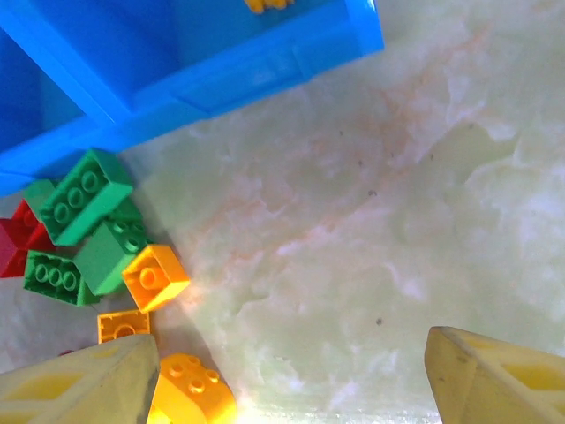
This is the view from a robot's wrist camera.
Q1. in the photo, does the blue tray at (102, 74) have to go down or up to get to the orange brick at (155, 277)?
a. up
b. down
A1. b

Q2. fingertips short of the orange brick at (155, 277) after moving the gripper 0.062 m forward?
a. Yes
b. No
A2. a

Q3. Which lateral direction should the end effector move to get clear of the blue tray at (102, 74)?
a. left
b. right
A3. b

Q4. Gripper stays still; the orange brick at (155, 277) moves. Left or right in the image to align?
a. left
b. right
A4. b

